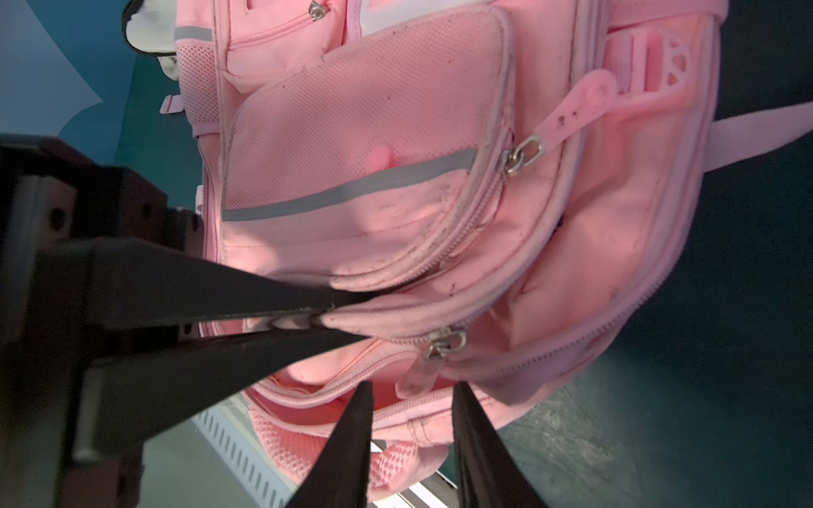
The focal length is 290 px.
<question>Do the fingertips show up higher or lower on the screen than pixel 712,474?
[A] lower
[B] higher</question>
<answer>B</answer>
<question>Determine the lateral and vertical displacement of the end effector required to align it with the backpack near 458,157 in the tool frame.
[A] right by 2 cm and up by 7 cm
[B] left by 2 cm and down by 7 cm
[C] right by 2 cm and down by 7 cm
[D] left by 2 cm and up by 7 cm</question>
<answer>A</answer>
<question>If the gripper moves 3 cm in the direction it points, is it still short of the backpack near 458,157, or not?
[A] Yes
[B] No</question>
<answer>A</answer>
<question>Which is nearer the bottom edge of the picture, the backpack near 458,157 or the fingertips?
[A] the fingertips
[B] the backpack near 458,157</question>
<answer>A</answer>
